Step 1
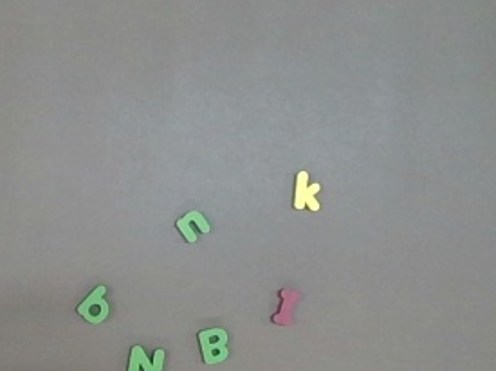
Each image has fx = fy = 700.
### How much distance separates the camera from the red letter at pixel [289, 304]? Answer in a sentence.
The estimated depth of the red letter at pixel [289, 304] from the camera is 63.0 centimetres.

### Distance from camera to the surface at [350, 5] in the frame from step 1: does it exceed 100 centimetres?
nope

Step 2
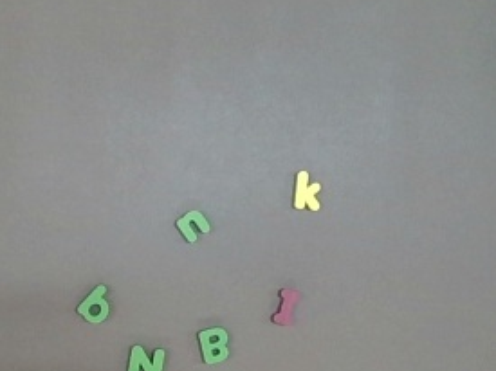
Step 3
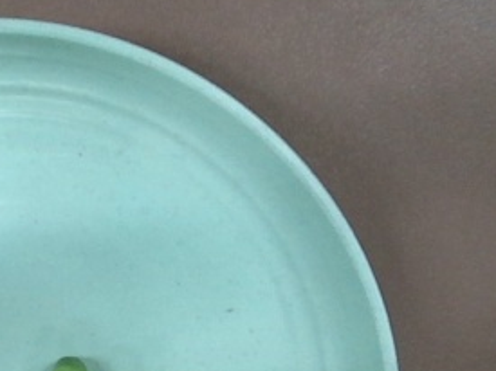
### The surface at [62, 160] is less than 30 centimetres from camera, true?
yep

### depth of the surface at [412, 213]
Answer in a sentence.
Along the camera's viewing axis, the surface at [412, 213] is 19.9 centimetres out.

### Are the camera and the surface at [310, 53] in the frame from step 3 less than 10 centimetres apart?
nope

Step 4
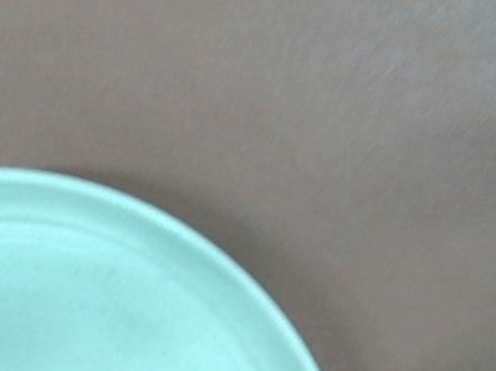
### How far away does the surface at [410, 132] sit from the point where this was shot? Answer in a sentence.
Judging by eye, the surface at [410, 132] is 21.6 centimetres from the camera.

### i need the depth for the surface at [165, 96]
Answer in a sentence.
Relative to the camera, the surface at [165, 96] sits at a depth of 21.0 centimetres.

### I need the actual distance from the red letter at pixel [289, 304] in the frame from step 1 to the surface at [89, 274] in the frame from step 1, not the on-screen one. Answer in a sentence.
Measured point to point, the red letter at pixel [289, 304] in the frame from step 1 and the surface at [89, 274] in the frame from step 1 are 18.1 centimetres apart.

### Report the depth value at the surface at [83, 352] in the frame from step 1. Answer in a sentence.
The camera is separated from the surface at [83, 352] in the frame from step 1 by 60.1 centimetres.

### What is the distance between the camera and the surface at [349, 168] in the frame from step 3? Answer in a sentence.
The z-distance from the camera to the surface at [349, 168] in the frame from step 3 is 19.6 centimetres.

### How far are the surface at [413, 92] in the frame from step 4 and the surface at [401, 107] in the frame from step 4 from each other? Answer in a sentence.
A string stretched from the surface at [413, 92] in the frame from step 4 to the surface at [401, 107] in the frame from step 4 would measure 0.5 centimetres.

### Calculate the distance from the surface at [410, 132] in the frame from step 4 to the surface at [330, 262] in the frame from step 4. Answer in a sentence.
The actual distance between the surface at [410, 132] in the frame from step 4 and the surface at [330, 262] in the frame from step 4 is close to 4.4 centimetres.

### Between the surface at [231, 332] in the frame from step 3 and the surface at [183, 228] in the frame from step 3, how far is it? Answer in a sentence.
Going straight from the surface at [183, 228] in the frame from step 3 to the surface at [231, 332] in the frame from step 3 covers 3.2 centimetres.

